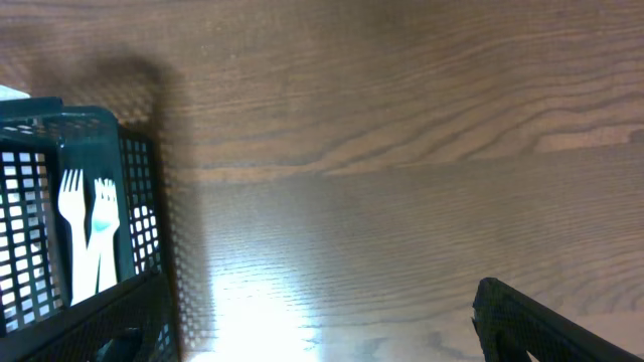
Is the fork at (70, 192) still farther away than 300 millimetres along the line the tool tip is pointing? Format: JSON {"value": false}
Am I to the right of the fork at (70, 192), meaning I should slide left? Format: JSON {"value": true}
